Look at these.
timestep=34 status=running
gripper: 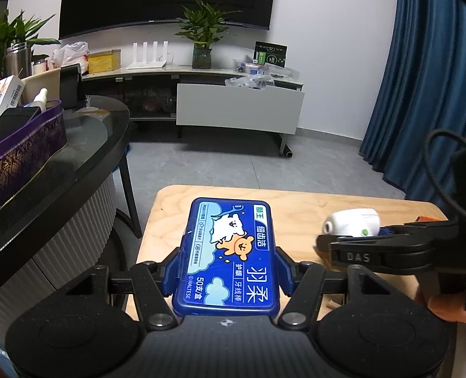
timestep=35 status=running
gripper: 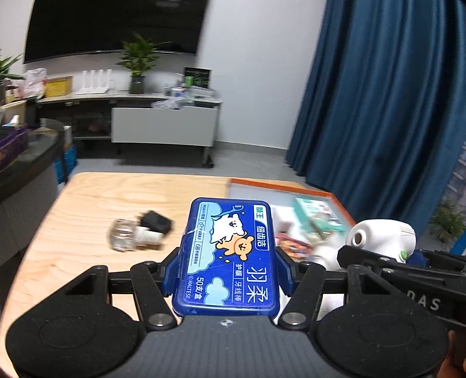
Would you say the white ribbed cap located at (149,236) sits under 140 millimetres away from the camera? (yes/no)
no
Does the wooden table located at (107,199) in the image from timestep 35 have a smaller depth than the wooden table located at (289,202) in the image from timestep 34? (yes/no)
no
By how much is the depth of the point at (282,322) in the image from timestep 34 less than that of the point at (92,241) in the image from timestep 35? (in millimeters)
235 millimetres
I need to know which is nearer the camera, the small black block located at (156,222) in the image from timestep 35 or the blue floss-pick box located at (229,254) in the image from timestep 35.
the blue floss-pick box
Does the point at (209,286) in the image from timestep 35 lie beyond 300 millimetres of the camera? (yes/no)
no
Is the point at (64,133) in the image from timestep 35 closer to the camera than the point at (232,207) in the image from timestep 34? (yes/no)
no
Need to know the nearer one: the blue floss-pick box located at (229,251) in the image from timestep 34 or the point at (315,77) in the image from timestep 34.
the blue floss-pick box located at (229,251) in the image from timestep 34
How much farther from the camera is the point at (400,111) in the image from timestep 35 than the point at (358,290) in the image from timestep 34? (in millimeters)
827 millimetres
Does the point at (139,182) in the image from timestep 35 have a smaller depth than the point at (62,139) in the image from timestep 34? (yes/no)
no
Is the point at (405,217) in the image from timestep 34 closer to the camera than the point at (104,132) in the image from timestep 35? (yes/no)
yes
